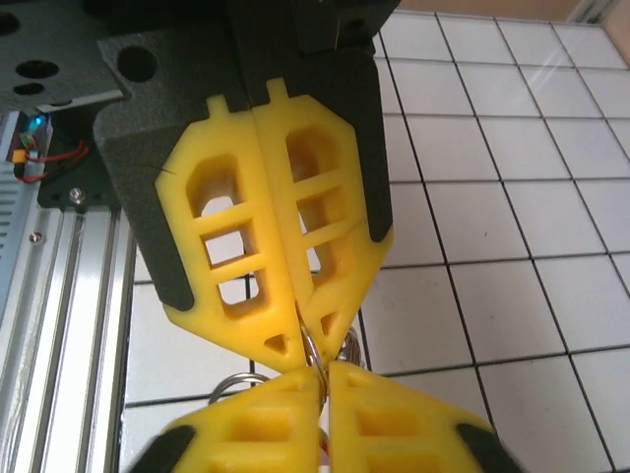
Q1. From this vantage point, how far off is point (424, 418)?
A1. 0.065 m.

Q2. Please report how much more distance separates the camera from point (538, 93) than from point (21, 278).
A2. 0.216 m.

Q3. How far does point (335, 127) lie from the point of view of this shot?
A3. 0.076 m.

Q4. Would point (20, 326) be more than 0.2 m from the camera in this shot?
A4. Yes.

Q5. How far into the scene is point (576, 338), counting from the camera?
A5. 0.380 m.

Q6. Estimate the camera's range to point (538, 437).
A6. 0.333 m.

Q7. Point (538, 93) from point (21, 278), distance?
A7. 0.647 m.

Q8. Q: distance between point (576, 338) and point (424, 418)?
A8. 0.402 m.

